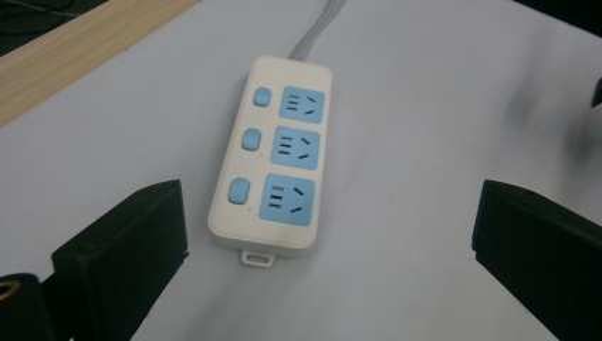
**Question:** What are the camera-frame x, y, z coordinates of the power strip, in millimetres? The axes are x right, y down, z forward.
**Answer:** (-24, 28, 201)

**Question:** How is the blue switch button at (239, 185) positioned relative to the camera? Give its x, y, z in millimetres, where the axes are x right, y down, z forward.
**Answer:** (-41, 10, 207)

